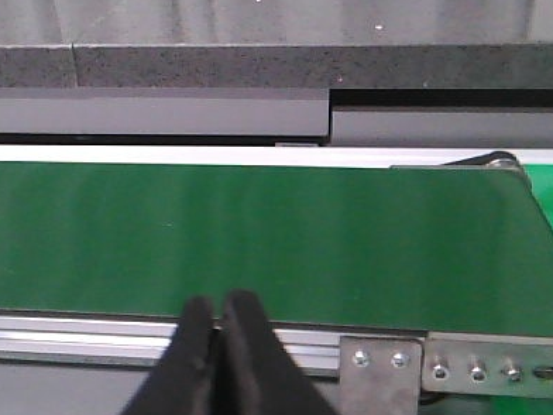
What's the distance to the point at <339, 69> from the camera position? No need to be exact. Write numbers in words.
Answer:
Fifty-eight centimetres.
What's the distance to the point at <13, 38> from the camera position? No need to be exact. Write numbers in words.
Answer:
Sixty centimetres.
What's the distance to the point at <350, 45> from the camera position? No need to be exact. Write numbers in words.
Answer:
Fifty-seven centimetres.
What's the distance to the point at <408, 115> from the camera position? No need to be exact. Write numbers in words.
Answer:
Sixty-one centimetres.
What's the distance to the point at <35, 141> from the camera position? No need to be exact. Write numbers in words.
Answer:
Sixty-four centimetres.
